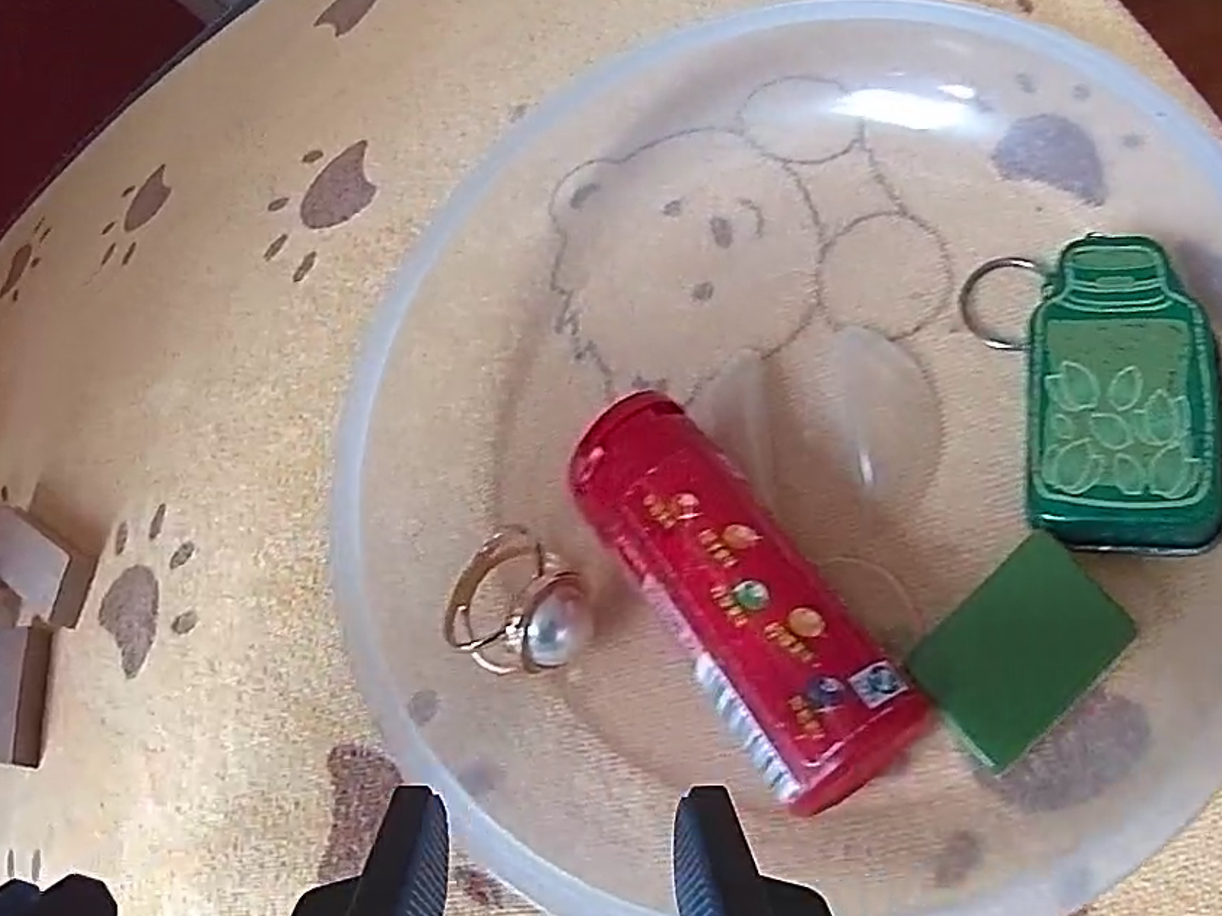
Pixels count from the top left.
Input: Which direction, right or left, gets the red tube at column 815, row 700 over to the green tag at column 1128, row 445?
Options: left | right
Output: right
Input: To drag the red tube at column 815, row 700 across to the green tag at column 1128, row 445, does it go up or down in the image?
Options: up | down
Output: up
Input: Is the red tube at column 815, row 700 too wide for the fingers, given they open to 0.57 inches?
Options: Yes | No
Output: Yes
